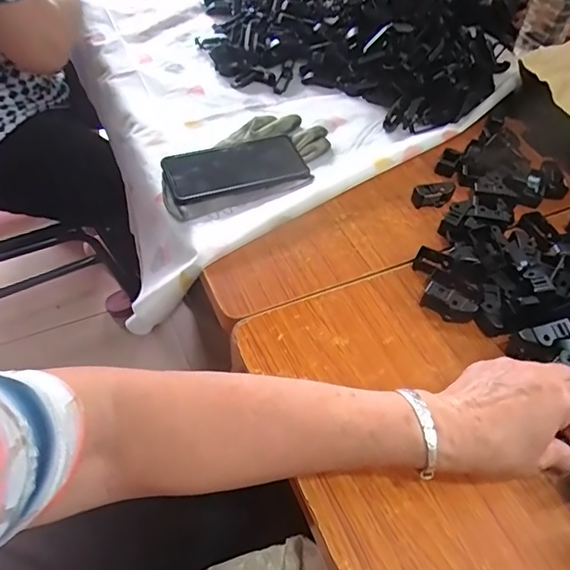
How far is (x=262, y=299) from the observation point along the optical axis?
1.572ft

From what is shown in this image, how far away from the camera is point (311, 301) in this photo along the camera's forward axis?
480mm

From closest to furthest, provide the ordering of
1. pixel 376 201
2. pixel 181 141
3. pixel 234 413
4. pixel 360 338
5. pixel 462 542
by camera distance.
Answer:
pixel 234 413, pixel 462 542, pixel 360 338, pixel 376 201, pixel 181 141

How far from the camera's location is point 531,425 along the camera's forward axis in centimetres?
32.8

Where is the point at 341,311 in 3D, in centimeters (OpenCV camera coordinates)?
(5.4, 2.5, 47.7)

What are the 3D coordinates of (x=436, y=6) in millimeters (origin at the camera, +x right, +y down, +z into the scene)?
(217, -400, 710)

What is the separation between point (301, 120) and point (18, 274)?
0.606m

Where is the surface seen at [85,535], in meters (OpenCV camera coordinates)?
(-0.187, 0.235, 0.464)

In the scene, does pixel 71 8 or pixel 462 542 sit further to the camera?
pixel 71 8

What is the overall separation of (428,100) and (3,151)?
1.994 ft

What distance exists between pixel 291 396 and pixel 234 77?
21.39 inches

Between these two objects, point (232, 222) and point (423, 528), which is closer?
point (423, 528)

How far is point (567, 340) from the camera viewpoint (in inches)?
16.76

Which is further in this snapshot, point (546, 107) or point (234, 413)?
point (546, 107)

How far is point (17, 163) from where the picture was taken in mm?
738

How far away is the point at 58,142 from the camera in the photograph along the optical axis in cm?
74.9

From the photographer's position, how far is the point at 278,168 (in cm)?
58.2

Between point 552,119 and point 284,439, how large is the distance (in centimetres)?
59.9

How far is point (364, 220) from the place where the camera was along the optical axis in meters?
0.554

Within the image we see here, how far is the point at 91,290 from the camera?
1159 mm

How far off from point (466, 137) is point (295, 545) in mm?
527

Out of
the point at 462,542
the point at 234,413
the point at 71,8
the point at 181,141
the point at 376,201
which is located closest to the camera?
the point at 234,413

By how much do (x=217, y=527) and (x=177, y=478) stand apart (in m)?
0.230
